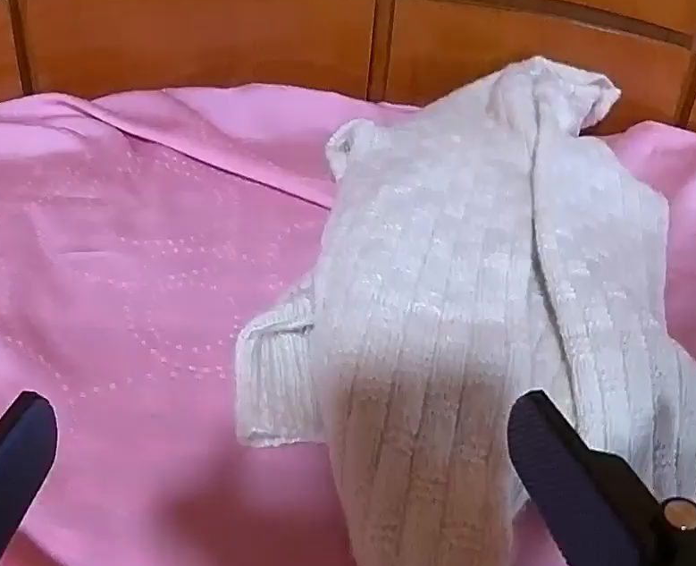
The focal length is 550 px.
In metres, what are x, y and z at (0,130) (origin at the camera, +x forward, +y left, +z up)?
(0.409, 0.311, 0.135)

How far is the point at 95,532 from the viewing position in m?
0.19

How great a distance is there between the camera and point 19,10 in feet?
1.44

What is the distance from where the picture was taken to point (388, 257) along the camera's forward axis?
0.27m

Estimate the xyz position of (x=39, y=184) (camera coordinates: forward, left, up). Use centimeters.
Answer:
(35.6, 22.7, 7.1)

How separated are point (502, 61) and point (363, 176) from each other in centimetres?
27.3

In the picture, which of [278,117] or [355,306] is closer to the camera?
[355,306]

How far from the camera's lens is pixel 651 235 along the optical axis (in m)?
0.35

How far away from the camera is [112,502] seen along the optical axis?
0.665 ft

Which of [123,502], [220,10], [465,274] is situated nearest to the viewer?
[123,502]

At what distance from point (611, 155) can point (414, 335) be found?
0.26m

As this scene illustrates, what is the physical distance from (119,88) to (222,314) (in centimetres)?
35.2

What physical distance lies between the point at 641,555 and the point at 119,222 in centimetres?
33.5

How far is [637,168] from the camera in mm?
440

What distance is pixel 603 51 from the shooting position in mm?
484

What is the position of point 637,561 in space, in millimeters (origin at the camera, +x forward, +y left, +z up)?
(66, -44, -41)

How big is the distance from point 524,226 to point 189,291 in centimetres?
18.9

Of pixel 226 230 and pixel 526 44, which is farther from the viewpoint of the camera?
pixel 526 44

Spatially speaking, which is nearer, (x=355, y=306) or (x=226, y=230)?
(x=355, y=306)

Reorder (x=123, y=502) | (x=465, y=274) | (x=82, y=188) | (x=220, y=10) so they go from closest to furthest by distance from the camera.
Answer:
1. (x=123, y=502)
2. (x=465, y=274)
3. (x=82, y=188)
4. (x=220, y=10)

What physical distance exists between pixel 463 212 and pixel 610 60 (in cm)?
34.1

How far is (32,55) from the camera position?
47.3cm

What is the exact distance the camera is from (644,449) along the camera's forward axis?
0.690 ft
